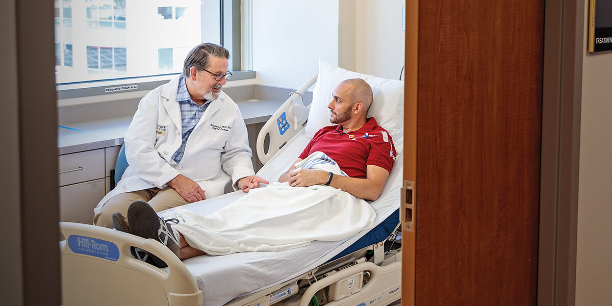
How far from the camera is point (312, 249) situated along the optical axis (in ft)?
7.21

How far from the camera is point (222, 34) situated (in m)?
4.22

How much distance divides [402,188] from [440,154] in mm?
113

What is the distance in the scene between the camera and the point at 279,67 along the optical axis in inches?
160

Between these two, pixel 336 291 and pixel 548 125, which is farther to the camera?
pixel 336 291

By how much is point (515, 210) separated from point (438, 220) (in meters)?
0.37

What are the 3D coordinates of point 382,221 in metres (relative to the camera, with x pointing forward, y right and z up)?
(2.42, 0.33, -0.29)

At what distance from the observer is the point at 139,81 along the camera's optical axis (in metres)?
3.57

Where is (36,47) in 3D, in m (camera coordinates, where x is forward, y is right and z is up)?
(0.63, -0.30, 0.12)

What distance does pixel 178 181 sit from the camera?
280cm

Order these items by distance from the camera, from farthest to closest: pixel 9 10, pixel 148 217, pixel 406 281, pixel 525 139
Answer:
pixel 148 217
pixel 525 139
pixel 406 281
pixel 9 10

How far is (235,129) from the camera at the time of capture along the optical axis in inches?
119

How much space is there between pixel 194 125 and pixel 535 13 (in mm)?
1854

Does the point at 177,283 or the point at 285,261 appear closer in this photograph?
the point at 177,283

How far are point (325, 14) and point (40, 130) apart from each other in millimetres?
3190

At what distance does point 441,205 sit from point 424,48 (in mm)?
356

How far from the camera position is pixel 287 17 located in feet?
12.9

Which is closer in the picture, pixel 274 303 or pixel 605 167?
pixel 605 167

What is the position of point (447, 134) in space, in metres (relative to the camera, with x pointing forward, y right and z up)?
(1.26, 0.31, 0.04)

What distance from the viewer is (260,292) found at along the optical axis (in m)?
2.04

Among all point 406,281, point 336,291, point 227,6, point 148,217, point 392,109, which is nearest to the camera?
point 406,281

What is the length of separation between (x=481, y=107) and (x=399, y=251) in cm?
141

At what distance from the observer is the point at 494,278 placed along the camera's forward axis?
149 cm
